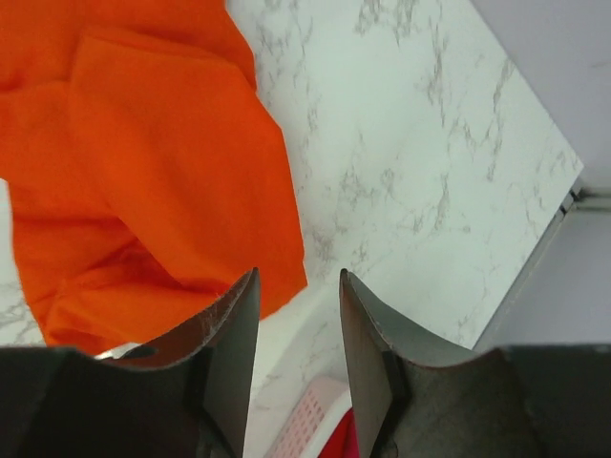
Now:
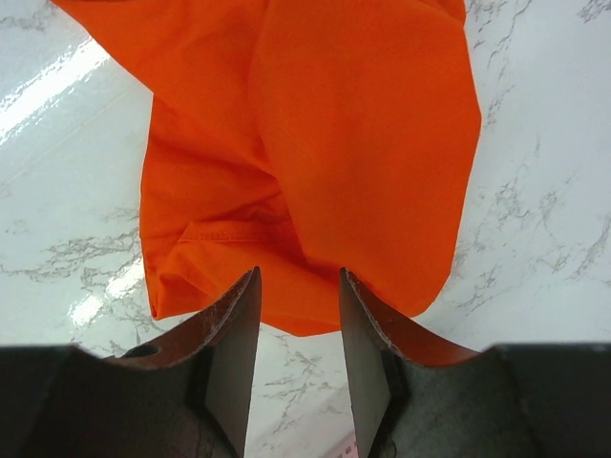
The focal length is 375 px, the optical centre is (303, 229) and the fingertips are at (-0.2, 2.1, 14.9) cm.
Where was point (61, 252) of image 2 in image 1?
out of view
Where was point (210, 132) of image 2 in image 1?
[66, 198]
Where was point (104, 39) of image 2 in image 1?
out of view
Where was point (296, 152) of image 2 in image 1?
[132, 195]
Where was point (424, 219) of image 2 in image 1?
[264, 221]
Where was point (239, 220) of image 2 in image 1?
[113, 265]
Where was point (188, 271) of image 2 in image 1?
[73, 321]
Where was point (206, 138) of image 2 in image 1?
[65, 205]
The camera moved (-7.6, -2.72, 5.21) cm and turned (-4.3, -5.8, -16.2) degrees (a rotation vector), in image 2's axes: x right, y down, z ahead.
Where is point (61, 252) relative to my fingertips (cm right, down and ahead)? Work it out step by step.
Same point in image 1: out of view, so can't triangulate
Depth by eye ≈ 25.7 cm
Right of the camera ≈ -16.8 cm
Down from the camera ≈ 1.6 cm
From the fingertips = (right, down, depth) - fingertips = (-16.8, 1.6, 25.7) - (-0.2, 2.1, 14.9) = (-16.6, -0.5, 10.8) cm
If I closed now, would that point be between the fingertips? no
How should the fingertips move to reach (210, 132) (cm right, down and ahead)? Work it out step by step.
Same point in image 1: (66, 198)
Lens distortion: small
With the camera's turn undone = (66, 198) rotated by (4.3, 5.8, 16.2) degrees = (133, 115)
Parallax in x = 133 - 210 = -77 px
Pixels from centre = 133 - 303 = -170 px
Depth = (focal length × move right - pixels from centre × move ahead) / parallax = (375 × (-7.6) - (-170) × 5.21) / (-77) = (-2850 - (-885.7)) / (-77) = -1964.3 / (-77) = 25.5 cm
Right of the camera = (x - centre x) × depth / focal length = (210 - 303) × 25.5 / 375 = -6.3 cm
Down from the camera = (y - centre y) × depth / focal length = (132 - 229) × 25.5 / 375 = -6.6 cm
From the fingertips = (right, down, depth) - fingertips = (-6.3, -6.6, 25.5) - (-0.2, 2.1, 14.9) = (-6.1, -8.7, 10.6) cm
If I closed now, would that point be between the fingertips? no
